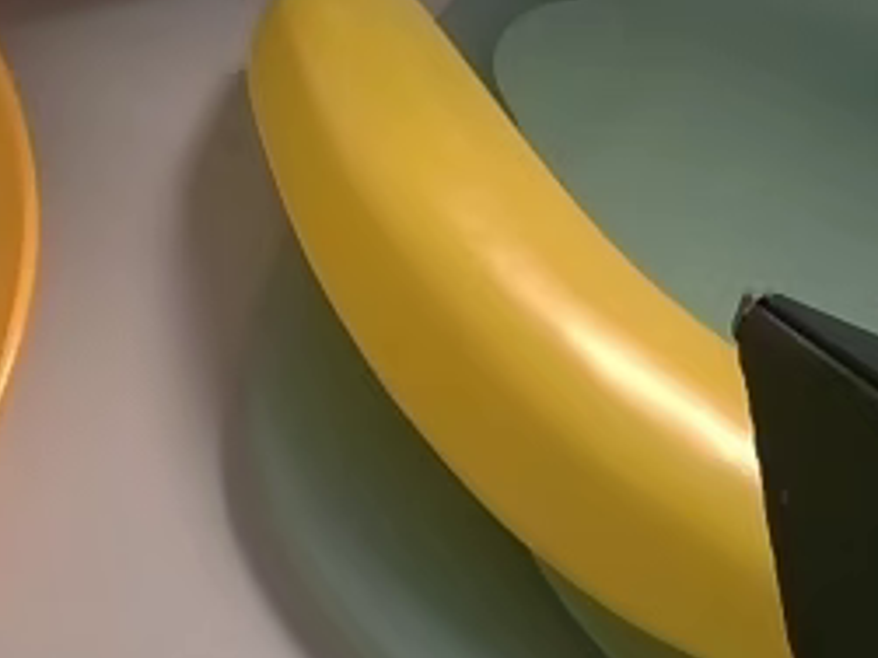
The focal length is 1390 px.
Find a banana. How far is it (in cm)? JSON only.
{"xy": [554, 376], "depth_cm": 17.2}
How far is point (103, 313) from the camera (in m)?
0.228
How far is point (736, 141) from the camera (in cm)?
23.7
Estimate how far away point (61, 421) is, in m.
0.217
